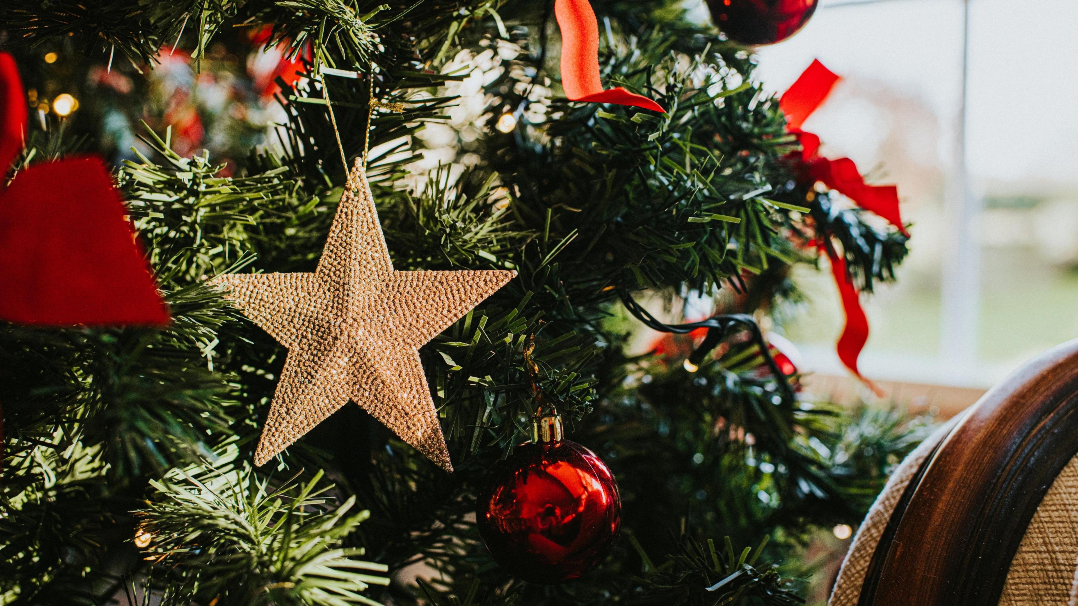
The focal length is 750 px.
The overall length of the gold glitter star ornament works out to 12.9 cm.
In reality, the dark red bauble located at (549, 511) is 5.6 cm wide.
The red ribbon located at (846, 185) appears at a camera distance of 39.1 cm.
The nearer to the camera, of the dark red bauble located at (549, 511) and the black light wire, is the dark red bauble.
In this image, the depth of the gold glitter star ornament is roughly 30.7 cm.
